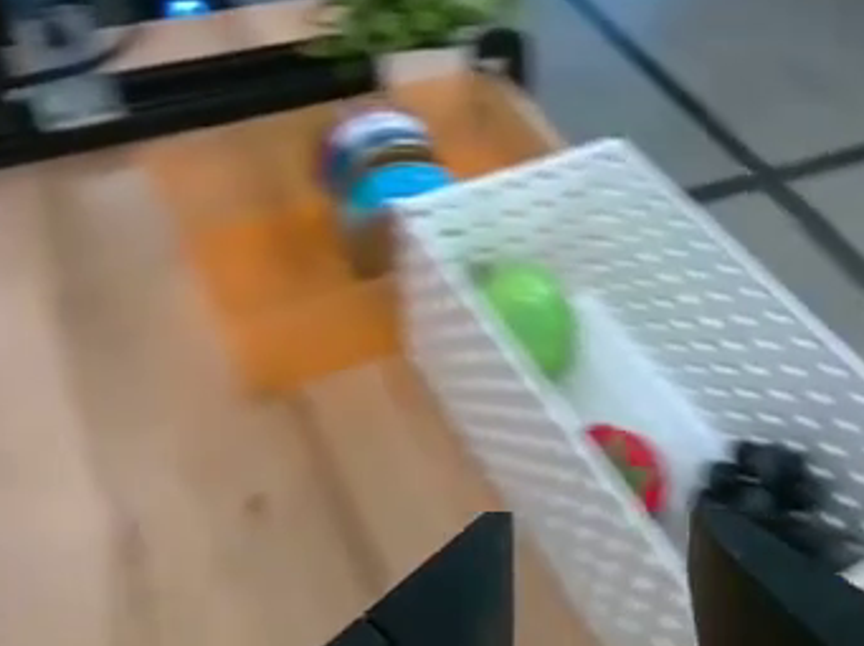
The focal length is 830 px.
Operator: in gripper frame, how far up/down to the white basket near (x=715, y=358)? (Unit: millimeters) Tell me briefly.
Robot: You'd move 80 mm down.
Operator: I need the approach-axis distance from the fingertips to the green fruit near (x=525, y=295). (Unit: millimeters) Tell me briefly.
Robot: Around 350 mm to go.
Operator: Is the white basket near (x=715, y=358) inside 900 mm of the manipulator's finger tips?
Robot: yes
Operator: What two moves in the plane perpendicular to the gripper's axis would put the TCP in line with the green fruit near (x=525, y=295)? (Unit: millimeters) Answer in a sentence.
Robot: It's 20 mm left and 42 mm down in the gripper's frame.
